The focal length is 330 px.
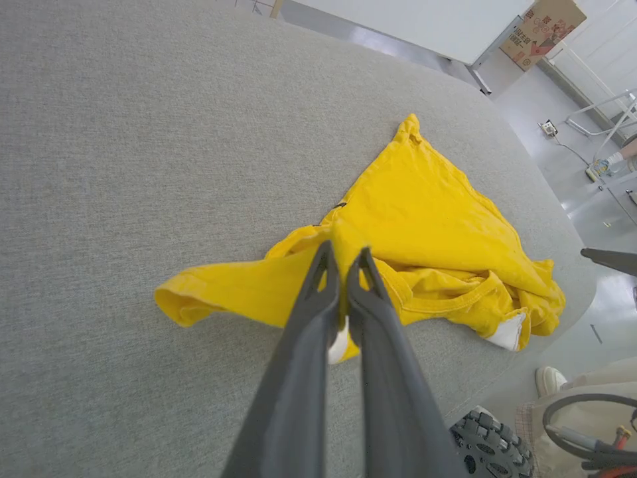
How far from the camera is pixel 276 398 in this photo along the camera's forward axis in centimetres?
6.1

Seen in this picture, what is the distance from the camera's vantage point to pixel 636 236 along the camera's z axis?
1.99m

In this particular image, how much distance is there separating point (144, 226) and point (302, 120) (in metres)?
0.18

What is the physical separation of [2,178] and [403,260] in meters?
0.27

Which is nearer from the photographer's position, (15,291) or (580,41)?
(15,291)

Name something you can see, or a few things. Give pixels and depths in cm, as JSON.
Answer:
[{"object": "garment", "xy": [430, 220], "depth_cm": 31.3}]

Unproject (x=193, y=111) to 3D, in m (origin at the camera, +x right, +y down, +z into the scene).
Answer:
(-0.099, -0.101, 0.254)

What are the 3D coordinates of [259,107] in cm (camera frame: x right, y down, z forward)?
(-5.4, -12.0, 29.1)

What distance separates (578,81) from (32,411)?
3.70 m

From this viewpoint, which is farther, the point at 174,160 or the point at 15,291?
the point at 174,160

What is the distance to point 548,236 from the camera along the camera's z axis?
1.618 ft

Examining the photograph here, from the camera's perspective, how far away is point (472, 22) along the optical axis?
1.32 m

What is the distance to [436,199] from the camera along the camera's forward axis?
342 millimetres

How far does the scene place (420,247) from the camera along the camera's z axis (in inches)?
10.98

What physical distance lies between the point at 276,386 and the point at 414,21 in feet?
5.05

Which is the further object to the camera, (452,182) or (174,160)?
(452,182)

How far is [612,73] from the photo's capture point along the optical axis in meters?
2.43

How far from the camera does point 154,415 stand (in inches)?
6.81
